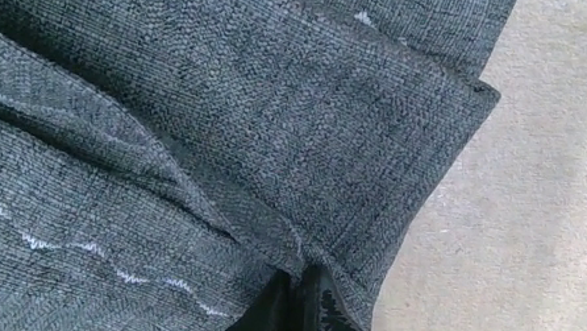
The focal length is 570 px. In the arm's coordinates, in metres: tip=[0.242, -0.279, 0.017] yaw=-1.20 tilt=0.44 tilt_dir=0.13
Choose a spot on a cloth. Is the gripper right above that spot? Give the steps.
Cloth: pixel (129, 100)
Spot straight below the gripper: (301, 263)
Offset right in the picture ≈ -0.039 m
Offset up in the picture ≈ 0.048 m
Picture right, in the arm's axes = (cos(yaw), sin(yaw)) = (cos(-1.20), sin(-1.20)) = (0.362, -0.932)
Picture up, in the arm's axes = (-sin(yaw), cos(yaw)) = (0.932, 0.362)
Move = offset right × picture right + offset up × picture up = -0.039 × (0.362, -0.932) + 0.048 × (0.932, 0.362) = (0.031, 0.054) m
Goal = tip + move = (0.242, -0.279) + (0.031, 0.054) = (0.273, -0.225) m
Length of the move = √(0.031² + 0.054²) = 0.062 m
Lined up (within 0.02 m)? 0.062 ≥ 0.02, so no
